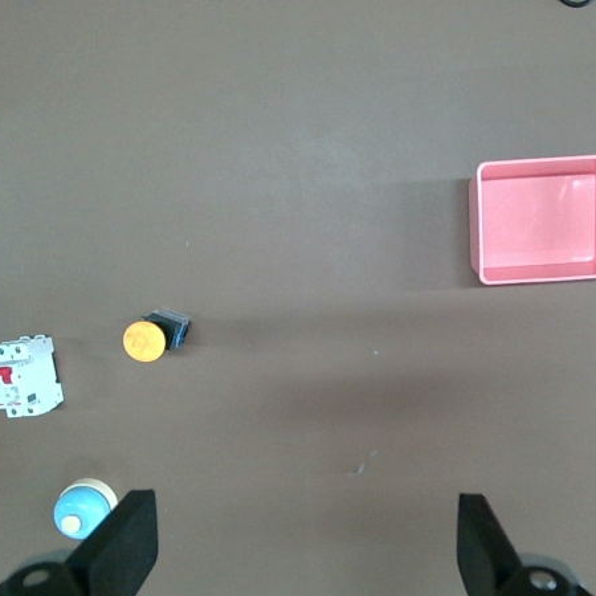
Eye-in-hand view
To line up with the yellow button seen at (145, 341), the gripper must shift left.
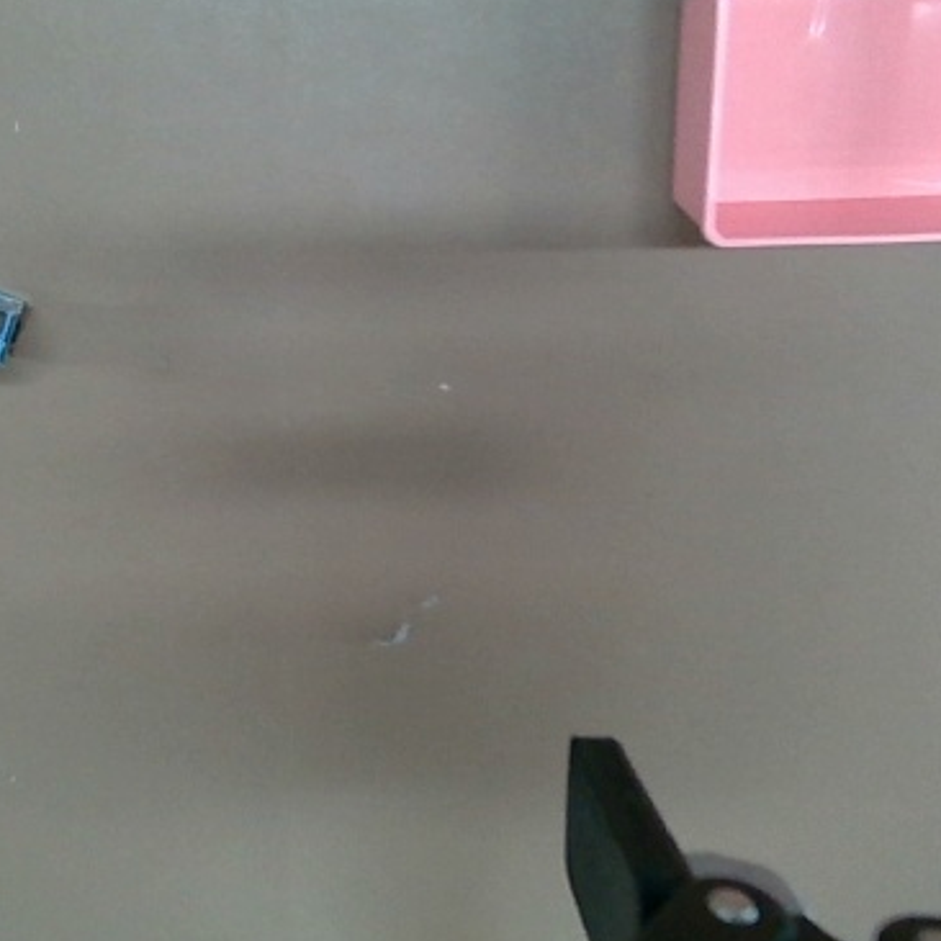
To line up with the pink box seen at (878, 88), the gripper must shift right.
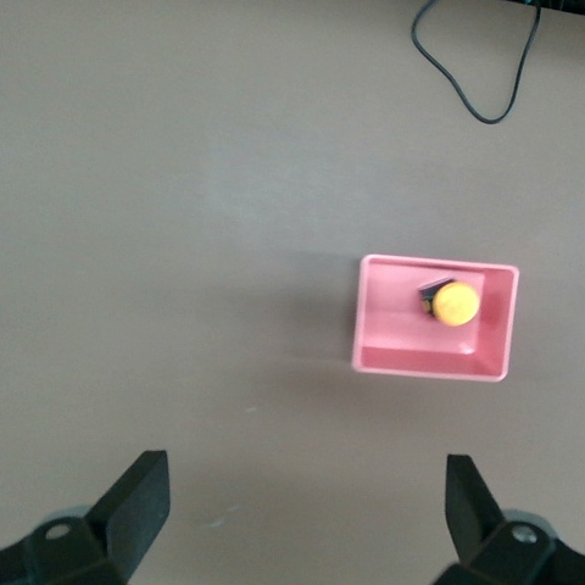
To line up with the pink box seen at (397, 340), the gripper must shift right.
